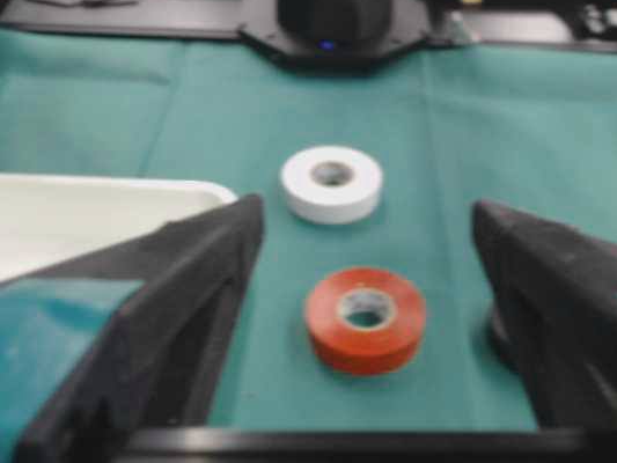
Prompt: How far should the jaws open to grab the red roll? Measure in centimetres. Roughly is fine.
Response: 7 cm

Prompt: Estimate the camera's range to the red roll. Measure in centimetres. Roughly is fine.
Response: 48 cm

